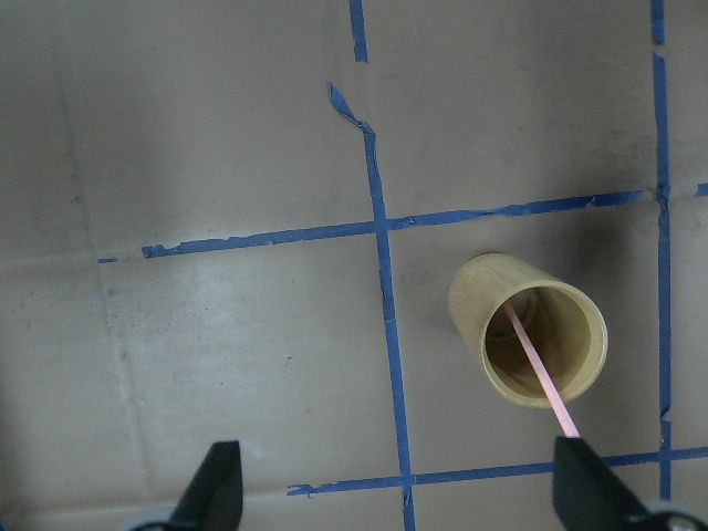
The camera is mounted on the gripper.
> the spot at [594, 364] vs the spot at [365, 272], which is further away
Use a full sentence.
Of the pair the spot at [594, 364] and the spot at [365, 272], the one farther out is the spot at [365, 272].
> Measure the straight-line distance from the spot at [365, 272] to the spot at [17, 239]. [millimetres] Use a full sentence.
From the spot at [365, 272] to the spot at [17, 239] it is 309 mm.
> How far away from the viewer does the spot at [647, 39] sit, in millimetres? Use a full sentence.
From the viewpoint of this photo, the spot at [647, 39] is 407 mm away.
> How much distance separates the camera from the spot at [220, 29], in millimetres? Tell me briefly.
The spot at [220, 29] is at a depth of 414 mm.
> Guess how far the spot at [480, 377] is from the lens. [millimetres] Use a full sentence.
The spot at [480, 377] appears at a camera distance of 459 mm.
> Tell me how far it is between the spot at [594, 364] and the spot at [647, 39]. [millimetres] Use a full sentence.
The direct distance between the spot at [594, 364] and the spot at [647, 39] works out to 270 mm.
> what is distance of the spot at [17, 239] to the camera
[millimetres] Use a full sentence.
Seen from the camera, the spot at [17, 239] lies at a depth of 449 mm.
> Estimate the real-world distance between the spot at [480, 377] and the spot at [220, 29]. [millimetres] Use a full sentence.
Going straight from the spot at [480, 377] to the spot at [220, 29] covers 370 mm.
